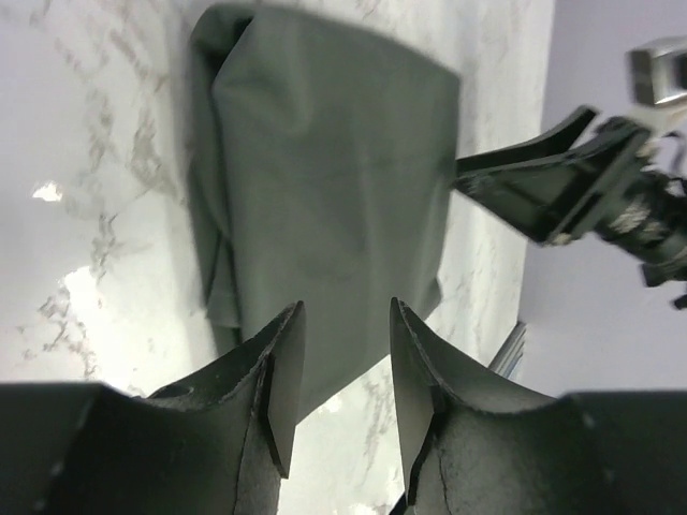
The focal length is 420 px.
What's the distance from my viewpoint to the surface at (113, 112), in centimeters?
15.5

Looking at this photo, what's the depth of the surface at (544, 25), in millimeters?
533

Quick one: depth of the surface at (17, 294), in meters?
0.143

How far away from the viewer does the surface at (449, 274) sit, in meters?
0.451

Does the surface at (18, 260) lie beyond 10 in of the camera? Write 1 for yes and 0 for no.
0

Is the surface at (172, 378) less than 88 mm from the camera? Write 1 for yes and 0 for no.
0

